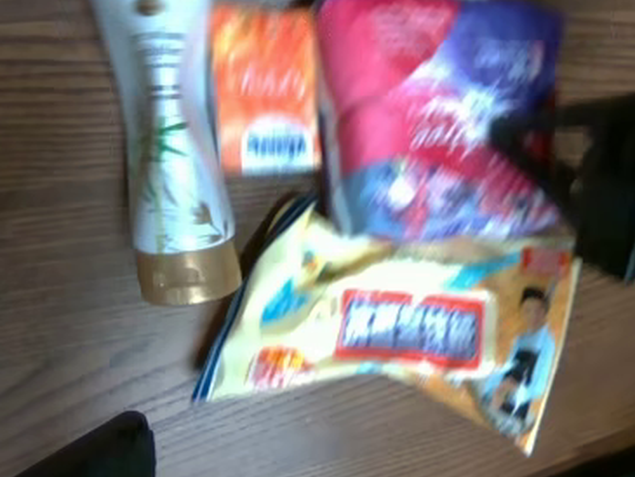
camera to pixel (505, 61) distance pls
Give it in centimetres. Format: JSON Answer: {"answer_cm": 26.4}
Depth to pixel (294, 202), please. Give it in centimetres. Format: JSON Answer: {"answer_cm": 31.5}
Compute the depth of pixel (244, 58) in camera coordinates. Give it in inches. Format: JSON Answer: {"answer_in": 10.4}
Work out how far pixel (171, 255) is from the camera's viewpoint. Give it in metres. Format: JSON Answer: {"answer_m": 0.258}
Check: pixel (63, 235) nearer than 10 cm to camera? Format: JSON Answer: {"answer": false}
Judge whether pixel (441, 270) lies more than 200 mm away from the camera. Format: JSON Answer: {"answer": true}
